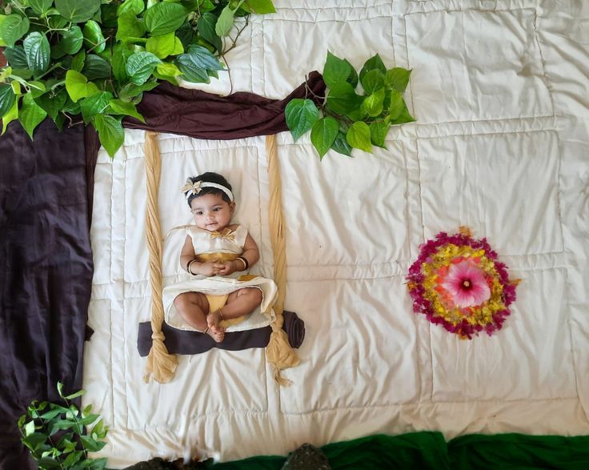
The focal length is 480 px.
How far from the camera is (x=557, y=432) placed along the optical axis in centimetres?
120

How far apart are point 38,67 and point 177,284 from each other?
680 mm

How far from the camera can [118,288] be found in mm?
1301

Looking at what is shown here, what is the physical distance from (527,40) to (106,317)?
139cm

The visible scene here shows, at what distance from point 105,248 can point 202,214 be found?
32 centimetres

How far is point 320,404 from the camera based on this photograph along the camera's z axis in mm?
1237

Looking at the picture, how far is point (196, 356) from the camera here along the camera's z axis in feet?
4.12

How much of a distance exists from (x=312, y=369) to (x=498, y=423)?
48cm

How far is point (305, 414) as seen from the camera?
123 cm

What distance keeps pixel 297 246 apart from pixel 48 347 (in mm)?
707

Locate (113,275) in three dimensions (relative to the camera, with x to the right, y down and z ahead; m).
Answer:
(-0.49, 0.11, 1.31)

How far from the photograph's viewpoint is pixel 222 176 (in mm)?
1291

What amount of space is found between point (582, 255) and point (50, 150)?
147 centimetres

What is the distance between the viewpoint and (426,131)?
1314 millimetres

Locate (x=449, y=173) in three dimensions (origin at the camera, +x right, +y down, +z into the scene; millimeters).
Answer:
(417, -166, 1298)

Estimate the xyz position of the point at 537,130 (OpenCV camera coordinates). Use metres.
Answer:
(0.66, -0.28, 1.30)

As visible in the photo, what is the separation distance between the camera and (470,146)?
1.30m

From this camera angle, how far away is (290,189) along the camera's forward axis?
1.31 m
